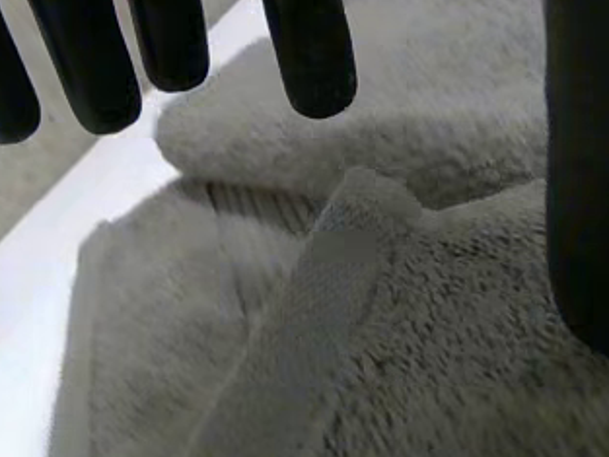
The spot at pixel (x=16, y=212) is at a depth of fifty centimetres.
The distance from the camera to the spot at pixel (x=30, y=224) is forty-eight centimetres.
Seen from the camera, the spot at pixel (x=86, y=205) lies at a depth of forty-five centimetres.
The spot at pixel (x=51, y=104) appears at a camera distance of fifty-two centimetres.
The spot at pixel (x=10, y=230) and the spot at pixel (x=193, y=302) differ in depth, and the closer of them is the spot at pixel (x=193, y=302).
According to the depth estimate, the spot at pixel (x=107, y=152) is fifty centimetres from the camera.
